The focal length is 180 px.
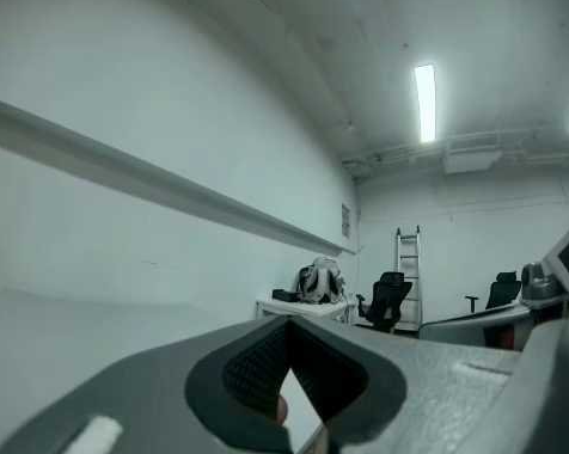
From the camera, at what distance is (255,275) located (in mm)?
1427

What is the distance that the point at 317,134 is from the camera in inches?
93.69

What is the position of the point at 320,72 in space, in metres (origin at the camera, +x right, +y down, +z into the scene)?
(0.391, -1.664, 1.566)

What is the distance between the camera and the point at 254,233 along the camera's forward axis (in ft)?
4.795

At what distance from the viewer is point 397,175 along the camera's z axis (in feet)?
10.325

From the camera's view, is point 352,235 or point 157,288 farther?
point 352,235

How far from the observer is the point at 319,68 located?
1.559 meters

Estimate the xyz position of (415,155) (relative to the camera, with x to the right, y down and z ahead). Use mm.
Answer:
(2160, -1175, 2487)

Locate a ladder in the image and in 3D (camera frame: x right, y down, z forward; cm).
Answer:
[409, 275], at (205.0, 79.9, 257.4)

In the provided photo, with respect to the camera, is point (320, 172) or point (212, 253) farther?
point (320, 172)

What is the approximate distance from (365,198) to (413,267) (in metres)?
1.576

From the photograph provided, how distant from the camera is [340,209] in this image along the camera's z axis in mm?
2715

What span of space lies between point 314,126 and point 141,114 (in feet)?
7.177

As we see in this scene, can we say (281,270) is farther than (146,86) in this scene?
Yes

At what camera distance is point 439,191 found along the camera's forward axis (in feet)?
8.548

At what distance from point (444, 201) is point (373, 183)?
137.6 cm

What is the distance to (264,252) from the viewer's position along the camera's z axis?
154.4 cm

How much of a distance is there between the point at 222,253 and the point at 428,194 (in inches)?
136.17
